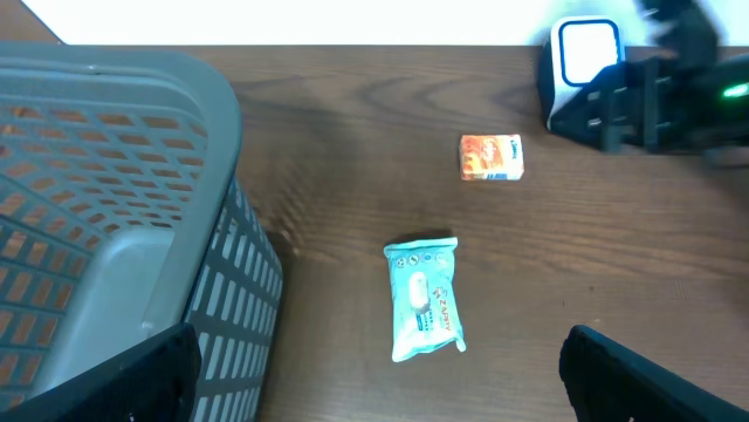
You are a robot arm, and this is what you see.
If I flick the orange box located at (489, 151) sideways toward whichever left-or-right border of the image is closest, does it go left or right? right
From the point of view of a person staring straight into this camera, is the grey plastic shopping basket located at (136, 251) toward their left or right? right
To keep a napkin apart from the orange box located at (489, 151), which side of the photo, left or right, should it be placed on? left
